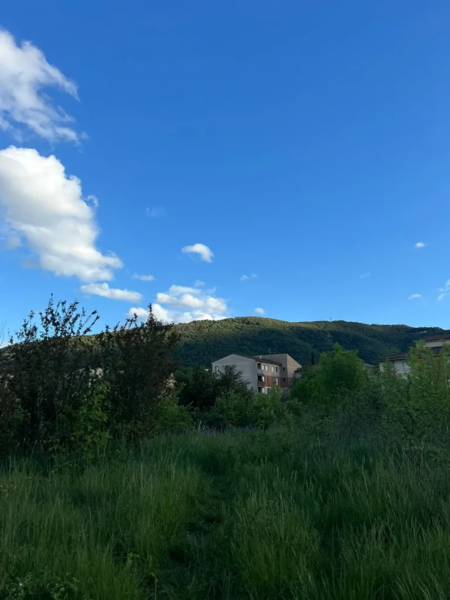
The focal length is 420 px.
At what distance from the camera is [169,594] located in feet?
8.57

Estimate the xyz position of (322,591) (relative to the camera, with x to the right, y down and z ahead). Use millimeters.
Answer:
(549, 1640, 2346)

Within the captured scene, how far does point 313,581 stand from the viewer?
2.43 meters

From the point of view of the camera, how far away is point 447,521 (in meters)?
3.03

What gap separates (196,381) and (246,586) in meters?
16.6

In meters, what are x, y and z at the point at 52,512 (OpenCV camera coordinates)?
(-1.40, 1.72, 3.38)

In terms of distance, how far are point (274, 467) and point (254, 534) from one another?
2.13 metres

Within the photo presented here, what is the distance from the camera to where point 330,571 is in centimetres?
269

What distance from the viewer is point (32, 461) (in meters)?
5.42

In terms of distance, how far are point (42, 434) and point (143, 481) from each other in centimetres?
228

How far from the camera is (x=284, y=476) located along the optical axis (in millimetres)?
4625

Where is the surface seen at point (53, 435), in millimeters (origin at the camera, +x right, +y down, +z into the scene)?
(-2359, 1860, 5719)

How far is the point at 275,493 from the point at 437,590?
6.64 feet

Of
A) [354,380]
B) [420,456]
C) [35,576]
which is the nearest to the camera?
[35,576]

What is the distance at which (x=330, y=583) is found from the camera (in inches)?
98.7

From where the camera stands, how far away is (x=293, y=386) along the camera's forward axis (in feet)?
127

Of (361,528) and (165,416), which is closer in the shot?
(361,528)

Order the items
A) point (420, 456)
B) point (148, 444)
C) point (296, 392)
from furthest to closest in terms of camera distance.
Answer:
1. point (296, 392)
2. point (148, 444)
3. point (420, 456)

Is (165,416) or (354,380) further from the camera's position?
(354,380)

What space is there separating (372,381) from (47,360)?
8.27 meters

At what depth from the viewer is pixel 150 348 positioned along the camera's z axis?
23.3 feet

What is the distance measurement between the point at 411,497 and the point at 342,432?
143 inches

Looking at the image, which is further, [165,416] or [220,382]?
[220,382]
